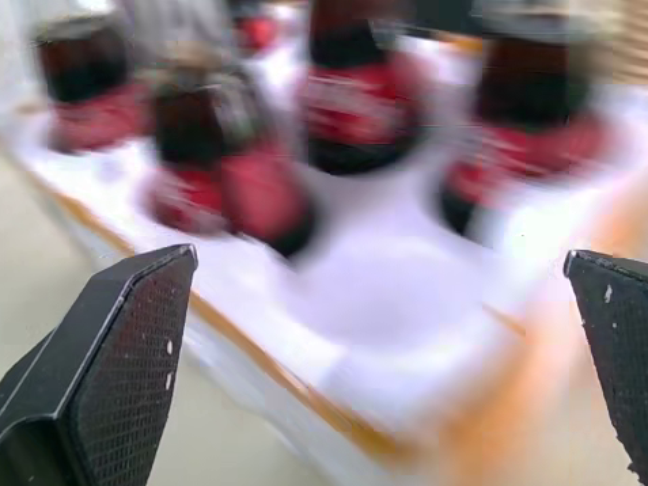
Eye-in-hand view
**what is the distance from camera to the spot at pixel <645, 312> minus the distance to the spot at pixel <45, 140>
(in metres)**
-0.163

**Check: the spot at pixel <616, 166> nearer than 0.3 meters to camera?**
Yes

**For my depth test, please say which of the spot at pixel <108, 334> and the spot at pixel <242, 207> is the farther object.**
spot at pixel <242, 207>

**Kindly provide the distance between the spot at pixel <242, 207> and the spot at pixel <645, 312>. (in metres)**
0.136

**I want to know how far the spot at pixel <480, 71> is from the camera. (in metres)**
0.177

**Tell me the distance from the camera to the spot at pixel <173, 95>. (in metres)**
0.174

